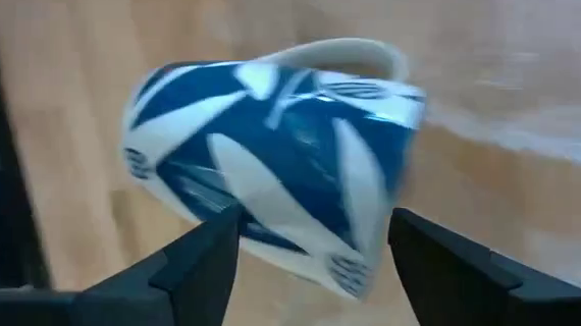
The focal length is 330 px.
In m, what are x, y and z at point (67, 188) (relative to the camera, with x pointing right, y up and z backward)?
(-0.132, -0.016, -0.196)

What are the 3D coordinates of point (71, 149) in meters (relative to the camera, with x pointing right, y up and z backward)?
(-0.126, 0.008, -0.191)

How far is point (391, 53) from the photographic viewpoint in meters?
0.145

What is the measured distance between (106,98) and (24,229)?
10.5 centimetres

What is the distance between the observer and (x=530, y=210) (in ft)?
0.475

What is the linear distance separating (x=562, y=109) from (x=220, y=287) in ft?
0.500

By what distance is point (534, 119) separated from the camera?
0.457 feet

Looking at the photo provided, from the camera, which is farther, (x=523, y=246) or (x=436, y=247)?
(x=523, y=246)

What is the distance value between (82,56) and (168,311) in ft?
0.575

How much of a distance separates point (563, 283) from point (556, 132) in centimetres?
10.5

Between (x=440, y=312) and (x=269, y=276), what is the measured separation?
0.375 feet

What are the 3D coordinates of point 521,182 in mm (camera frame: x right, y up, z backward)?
(103, -9, -144)

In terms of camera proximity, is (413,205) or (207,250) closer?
(207,250)

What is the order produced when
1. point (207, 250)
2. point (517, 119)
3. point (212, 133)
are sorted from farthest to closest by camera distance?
point (517, 119), point (212, 133), point (207, 250)

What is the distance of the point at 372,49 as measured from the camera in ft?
0.479

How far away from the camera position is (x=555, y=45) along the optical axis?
0.439ft

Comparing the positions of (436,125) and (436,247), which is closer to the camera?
(436,247)

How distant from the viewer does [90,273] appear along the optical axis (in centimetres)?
20.2

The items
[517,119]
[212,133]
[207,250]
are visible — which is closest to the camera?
[207,250]

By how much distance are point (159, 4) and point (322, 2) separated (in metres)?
0.082

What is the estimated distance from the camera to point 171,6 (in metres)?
0.166

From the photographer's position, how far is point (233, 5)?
0.159 m

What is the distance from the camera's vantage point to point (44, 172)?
7.78 inches
